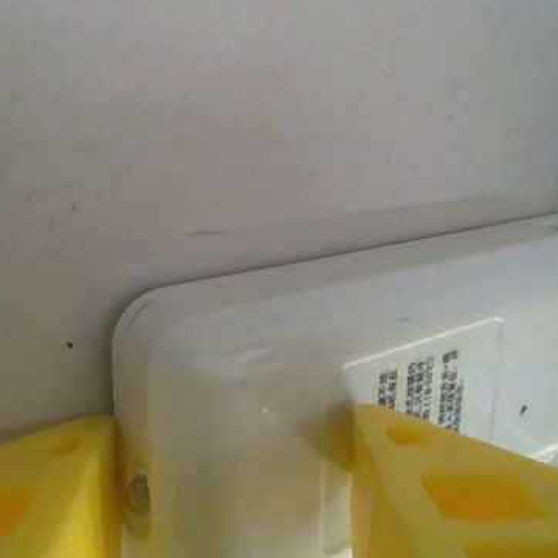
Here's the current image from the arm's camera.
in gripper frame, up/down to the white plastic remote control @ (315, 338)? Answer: 1.8 cm up.
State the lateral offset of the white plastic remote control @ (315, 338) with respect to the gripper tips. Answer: 1.2 cm to the right.
